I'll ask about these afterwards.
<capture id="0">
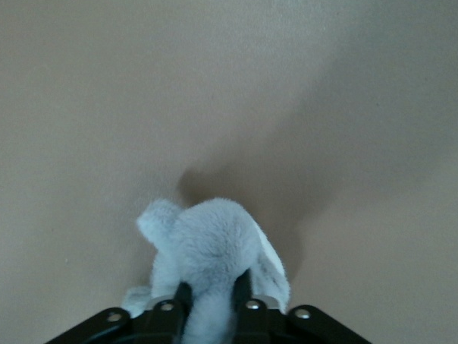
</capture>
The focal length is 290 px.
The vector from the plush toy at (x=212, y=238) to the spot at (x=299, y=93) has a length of 10 centimetres.
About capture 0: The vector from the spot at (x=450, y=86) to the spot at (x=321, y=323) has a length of 15 centimetres.
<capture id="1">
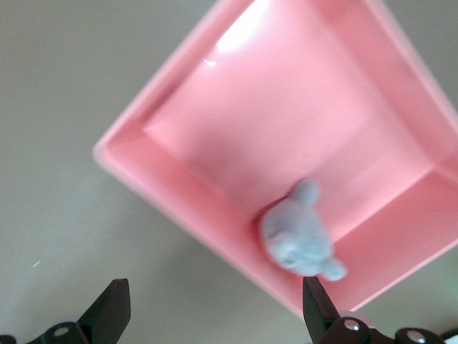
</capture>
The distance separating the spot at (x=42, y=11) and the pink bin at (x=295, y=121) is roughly 29 centimetres.
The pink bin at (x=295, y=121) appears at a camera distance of 34 centimetres.
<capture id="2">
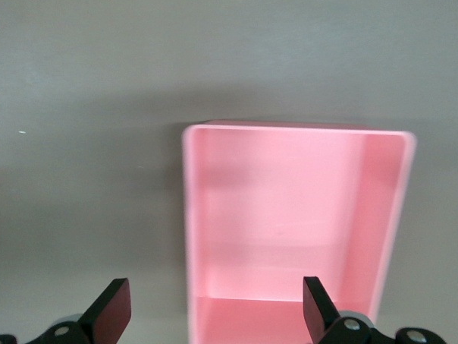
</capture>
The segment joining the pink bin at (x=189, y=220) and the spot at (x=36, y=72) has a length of 29 centimetres.
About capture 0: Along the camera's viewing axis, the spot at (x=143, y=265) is 20 centimetres out.
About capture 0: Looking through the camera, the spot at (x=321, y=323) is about 10 centimetres away.
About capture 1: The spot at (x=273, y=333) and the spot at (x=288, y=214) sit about 27 centimetres from each other.
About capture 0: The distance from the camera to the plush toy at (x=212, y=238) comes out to 14 centimetres.
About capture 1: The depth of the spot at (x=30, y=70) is 32 centimetres.
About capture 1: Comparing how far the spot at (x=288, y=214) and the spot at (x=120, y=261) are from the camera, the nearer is the spot at (x=288, y=214).
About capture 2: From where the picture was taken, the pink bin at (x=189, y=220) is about 35 centimetres away.
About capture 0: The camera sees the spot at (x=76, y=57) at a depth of 18 centimetres.
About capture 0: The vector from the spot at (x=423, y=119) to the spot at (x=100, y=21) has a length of 20 centimetres.
